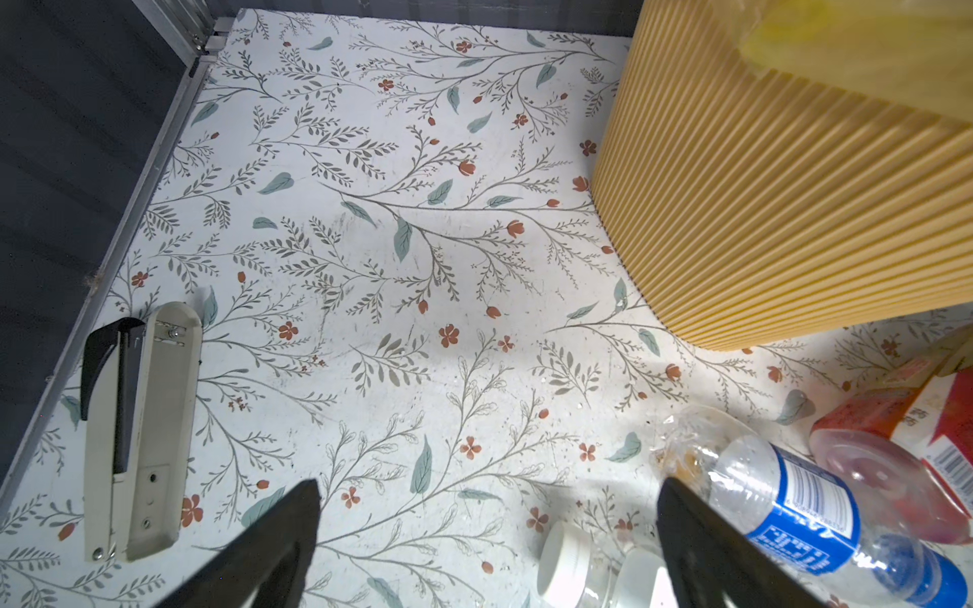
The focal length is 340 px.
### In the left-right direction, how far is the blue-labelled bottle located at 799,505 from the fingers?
166mm right

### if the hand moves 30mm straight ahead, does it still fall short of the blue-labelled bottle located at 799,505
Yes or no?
yes

